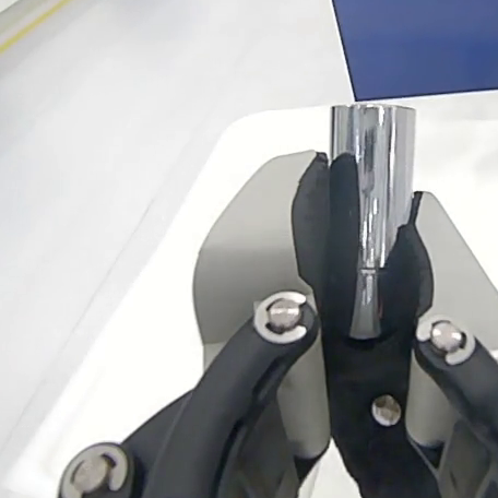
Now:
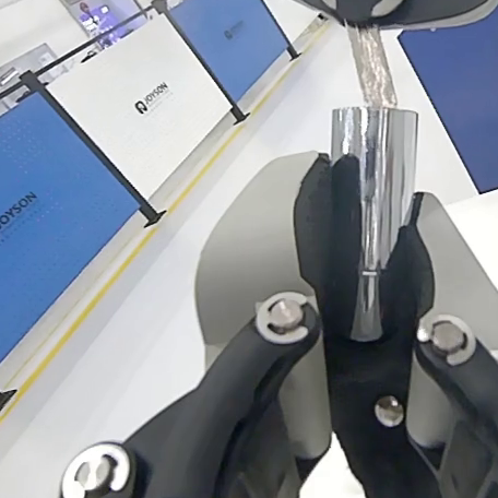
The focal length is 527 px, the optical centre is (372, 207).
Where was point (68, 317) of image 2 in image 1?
out of view
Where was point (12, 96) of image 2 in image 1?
out of view
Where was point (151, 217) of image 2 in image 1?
out of view
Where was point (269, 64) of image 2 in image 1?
out of view
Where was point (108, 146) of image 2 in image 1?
out of view
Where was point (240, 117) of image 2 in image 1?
out of view
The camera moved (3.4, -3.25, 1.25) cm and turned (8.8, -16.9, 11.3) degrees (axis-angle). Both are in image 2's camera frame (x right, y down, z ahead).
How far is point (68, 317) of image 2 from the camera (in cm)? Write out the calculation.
Match in image 1: out of view, so can't triangulate
Depth by eye ≈ 294.5 cm
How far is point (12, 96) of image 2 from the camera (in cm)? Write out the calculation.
Match in image 1: out of view, so can't triangulate
Depth by eye ≈ 304.0 cm
